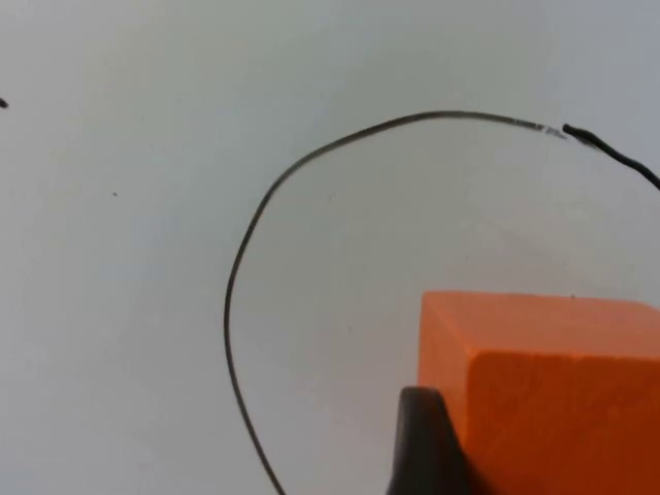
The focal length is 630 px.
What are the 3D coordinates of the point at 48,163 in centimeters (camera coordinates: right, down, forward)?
(-7.2, -2.6, 16.4)

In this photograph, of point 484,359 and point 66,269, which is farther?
point 66,269

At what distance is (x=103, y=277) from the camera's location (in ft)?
0.536

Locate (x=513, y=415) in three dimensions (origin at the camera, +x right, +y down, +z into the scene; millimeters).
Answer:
(26, 21, 88)

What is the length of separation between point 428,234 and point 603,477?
8.1 centimetres

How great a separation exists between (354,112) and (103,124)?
0.065m

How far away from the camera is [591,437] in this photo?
88mm

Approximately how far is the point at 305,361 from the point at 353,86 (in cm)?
7.1

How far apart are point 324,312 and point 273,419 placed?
3.0cm

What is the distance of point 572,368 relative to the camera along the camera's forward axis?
0.088 metres

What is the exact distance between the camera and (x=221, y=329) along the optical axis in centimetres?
16.2

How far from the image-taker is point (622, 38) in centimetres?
15.8

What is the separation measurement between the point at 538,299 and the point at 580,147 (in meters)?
0.041

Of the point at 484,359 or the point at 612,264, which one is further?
the point at 612,264

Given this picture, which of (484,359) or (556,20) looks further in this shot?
(556,20)

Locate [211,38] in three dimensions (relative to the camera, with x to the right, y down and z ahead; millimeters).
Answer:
(-30, -58, 162)

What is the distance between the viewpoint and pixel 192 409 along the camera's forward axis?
0.163 m

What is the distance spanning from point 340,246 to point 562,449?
8.4 cm

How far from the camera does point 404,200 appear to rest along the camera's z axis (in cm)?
15.9

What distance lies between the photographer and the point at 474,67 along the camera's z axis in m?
0.159

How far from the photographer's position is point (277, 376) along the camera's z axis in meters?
0.162
